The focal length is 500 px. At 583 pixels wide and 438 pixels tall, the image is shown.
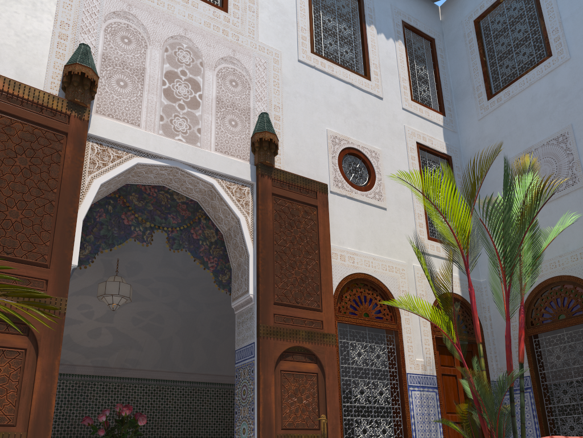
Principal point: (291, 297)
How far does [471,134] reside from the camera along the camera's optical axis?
15.8 ft

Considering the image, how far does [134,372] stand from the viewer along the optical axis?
16.1ft

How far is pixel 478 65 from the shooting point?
15.9 feet

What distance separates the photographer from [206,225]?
3430 millimetres

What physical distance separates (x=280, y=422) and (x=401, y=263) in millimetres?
1710

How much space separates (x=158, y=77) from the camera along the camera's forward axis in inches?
126

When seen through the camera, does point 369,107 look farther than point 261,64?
Yes

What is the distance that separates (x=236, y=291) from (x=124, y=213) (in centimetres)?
86

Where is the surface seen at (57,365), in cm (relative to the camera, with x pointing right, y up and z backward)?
(-111, -32, -237)

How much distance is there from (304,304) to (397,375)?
940 millimetres

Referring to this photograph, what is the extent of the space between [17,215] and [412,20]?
4.38 m

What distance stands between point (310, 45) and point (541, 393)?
132 inches

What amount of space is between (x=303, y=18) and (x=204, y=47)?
1121 millimetres

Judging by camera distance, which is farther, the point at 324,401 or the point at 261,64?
the point at 261,64

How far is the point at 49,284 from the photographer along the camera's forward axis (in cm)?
244

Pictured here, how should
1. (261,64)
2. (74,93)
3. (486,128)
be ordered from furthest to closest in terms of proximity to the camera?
(486,128)
(261,64)
(74,93)

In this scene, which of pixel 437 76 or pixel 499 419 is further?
pixel 437 76

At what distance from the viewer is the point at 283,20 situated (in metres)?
4.02

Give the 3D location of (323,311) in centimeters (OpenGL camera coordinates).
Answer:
(21, -9, -332)

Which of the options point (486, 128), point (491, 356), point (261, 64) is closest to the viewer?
point (261, 64)

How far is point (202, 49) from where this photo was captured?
3.47 metres

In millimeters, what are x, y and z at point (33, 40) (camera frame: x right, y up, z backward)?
(-1464, 1462, -2833)

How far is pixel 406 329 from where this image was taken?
3.78 meters
